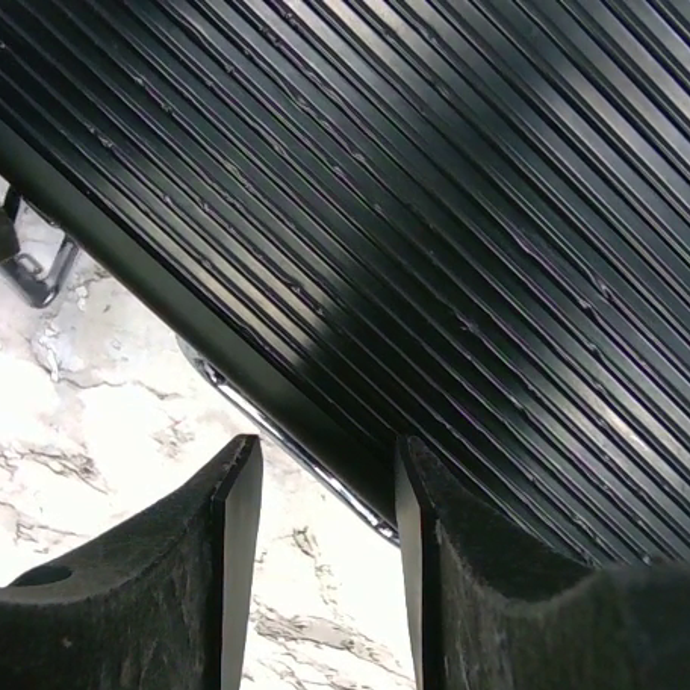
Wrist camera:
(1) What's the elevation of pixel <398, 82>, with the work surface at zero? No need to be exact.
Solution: 6 cm
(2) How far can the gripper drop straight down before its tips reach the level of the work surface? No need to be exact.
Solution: 7 cm
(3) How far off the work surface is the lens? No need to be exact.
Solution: 20 cm
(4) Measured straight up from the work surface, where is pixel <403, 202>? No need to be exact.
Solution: 6 cm
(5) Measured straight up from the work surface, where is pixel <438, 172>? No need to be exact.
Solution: 6 cm
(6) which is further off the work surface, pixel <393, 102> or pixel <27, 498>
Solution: Pixel <393, 102>
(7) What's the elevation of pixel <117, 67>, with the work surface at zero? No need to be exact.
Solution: 6 cm
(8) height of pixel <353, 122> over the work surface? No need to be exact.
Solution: 6 cm
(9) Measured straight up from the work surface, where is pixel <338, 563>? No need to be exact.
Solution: 0 cm
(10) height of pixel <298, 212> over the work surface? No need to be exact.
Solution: 6 cm
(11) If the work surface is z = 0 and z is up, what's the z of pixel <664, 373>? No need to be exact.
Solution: 6 cm
